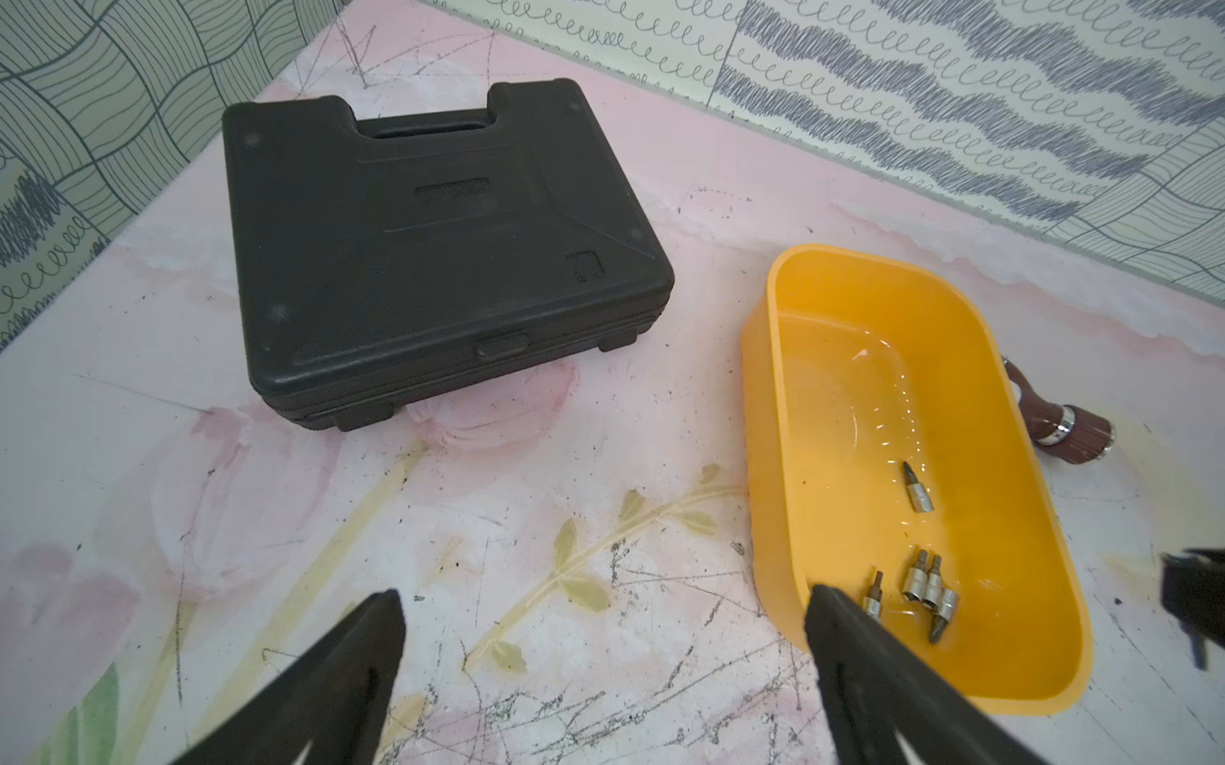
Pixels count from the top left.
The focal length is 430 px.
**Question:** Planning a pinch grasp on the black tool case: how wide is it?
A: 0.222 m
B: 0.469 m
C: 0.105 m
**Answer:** A

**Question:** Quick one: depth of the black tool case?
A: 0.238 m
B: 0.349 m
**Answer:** A

